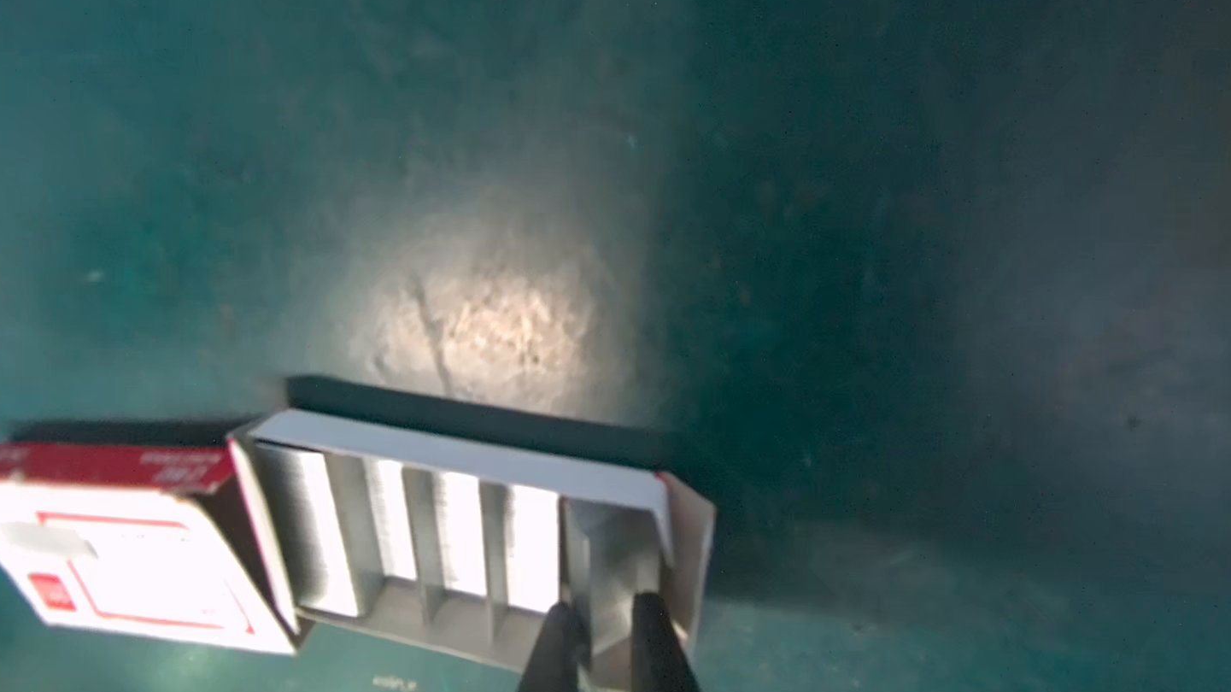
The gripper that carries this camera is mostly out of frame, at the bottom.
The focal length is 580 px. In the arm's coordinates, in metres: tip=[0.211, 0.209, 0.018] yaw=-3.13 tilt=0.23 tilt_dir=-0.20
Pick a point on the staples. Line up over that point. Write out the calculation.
Staples: pixel (458, 540)
Spot straight below the gripper: (587, 628)
Offset right in the picture ≈ -0.025 m
Offset up in the picture ≈ 0.008 m
Picture right, in the arm's axes = (cos(yaw), sin(yaw)) = (cos(-3.13), sin(-3.13)) = (-1.000, -0.012)
Picture up, in the arm's axes = (-sin(yaw), cos(yaw)) = (0.012, -1.000)
Move = offset right * picture right + offset up * picture up = -0.025 * (-1.000, -0.012) + 0.008 * (0.012, -1.000) = (0.025, -0.008) m
Target = tip + move = (0.211, 0.209) + (0.025, -0.008) = (0.236, 0.201) m
Length of the move = sqrt(0.025^2 + (-0.008)^2) = 0.026 m
Lined up to begin with (within 0.02 m)? 0.026 >= 0.02, so no
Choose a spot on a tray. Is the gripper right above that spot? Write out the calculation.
Tray: pixel (462, 452)
Spot straight below the gripper: (587, 628)
Offset right in the picture ≈ -0.023 m
Offset up in the picture ≈ 0.025 m
Picture right, in the arm's axes = (cos(yaw), sin(yaw)) = (cos(-3.13), sin(-3.13)) = (-1.000, -0.012)
Picture up, in the arm's axes = (-sin(yaw), cos(yaw)) = (0.012, -1.000)
Move = offset right * picture right + offset up * picture up = -0.023 * (-1.000, -0.012) + 0.025 * (0.012, -1.000) = (0.023, -0.025) m
Target = tip + move = (0.211, 0.209) + (0.023, -0.025) = (0.234, 0.184) m
Length of the move = sqrt(0.023^2 + (-0.025)^2) = 0.034 m
Lined up (within 0.02 m)? 0.034 >= 0.02, so no
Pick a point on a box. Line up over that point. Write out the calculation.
Box: pixel (125, 548)
Spot straight below the gripper: (587, 628)
Offset right in the picture ≈ -0.091 m
Offset up in the picture ≈ -0.001 m
Picture right, in the arm's axes = (cos(yaw), sin(yaw)) = (cos(-3.13), sin(-3.13)) = (-1.000, -0.012)
Picture up, in the arm's axes = (-sin(yaw), cos(yaw)) = (0.012, -1.000)
Move = offset right * picture right + offset up * picture up = -0.091 * (-1.000, -0.012) + (-0.001) * (0.012, -1.000) = (0.091, 0.002) m
Target = tip + move = (0.211, 0.209) + (0.091, 0.002) = (0.302, 0.211) m
Length of the move = sqrt(0.091^2 + 0.002^2) = 0.091 m
Lined up to begin with (within 0.02 m)? 0.091 >= 0.02, so no
